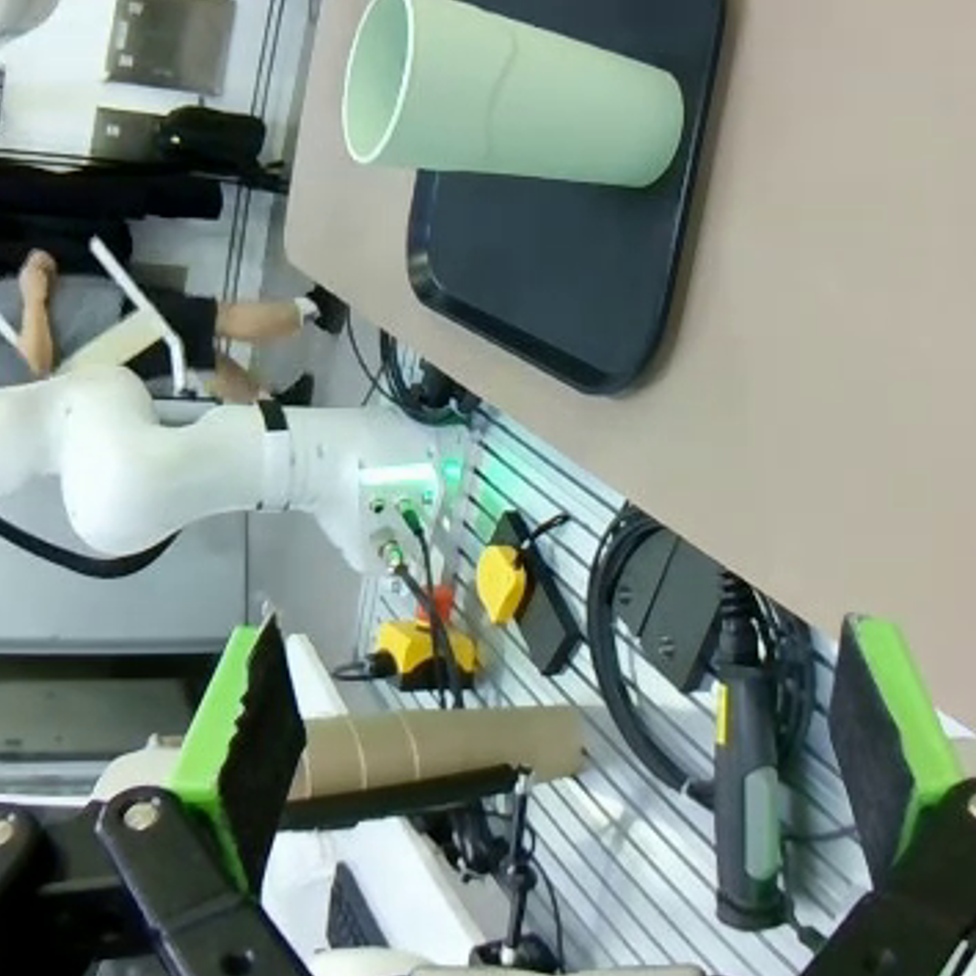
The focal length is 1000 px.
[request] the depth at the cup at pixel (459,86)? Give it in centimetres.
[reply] 43.1
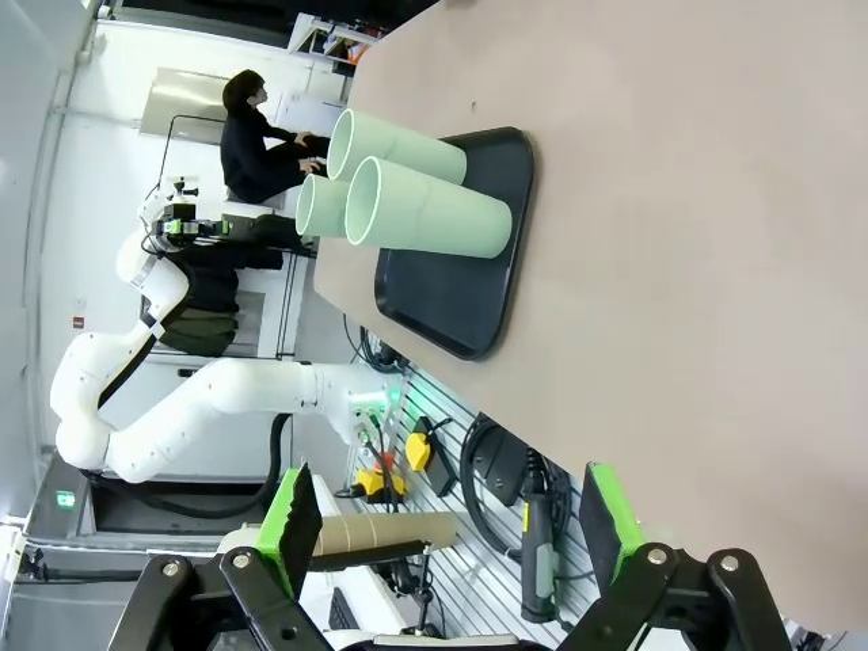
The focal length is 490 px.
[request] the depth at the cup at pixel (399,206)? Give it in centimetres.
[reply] 43.3
